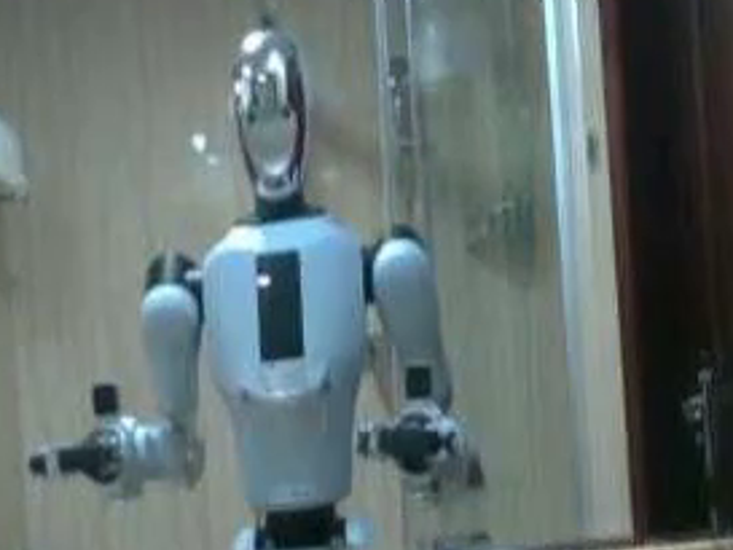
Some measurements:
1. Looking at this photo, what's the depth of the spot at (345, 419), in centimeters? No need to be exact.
About 149 cm.
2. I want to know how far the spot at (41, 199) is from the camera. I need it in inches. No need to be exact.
Roughly 124 in from the viewpoint.
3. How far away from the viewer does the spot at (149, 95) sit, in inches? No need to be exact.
Roughly 125 in.
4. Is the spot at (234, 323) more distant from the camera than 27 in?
Yes.
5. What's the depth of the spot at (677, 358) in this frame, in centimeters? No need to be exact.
About 171 cm.
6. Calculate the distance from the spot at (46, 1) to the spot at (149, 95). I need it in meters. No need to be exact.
The distance is about 0.47 m.
